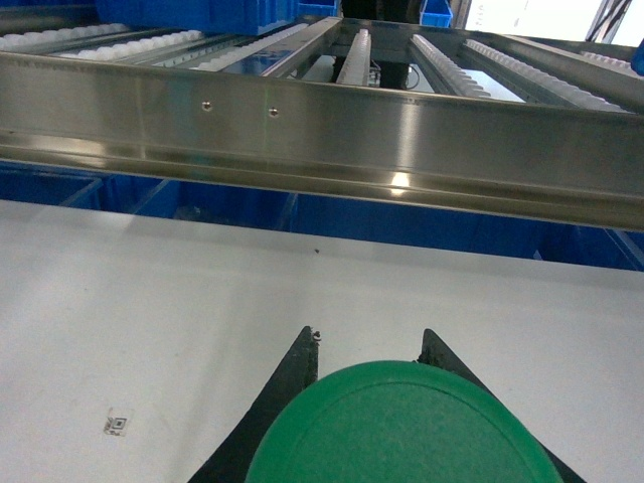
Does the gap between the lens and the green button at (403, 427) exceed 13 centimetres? No
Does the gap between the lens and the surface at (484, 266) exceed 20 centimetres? Yes
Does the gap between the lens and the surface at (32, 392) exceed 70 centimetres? No
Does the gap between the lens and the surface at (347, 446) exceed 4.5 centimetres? Yes
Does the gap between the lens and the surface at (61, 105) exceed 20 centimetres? Yes
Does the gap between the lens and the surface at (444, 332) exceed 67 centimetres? No
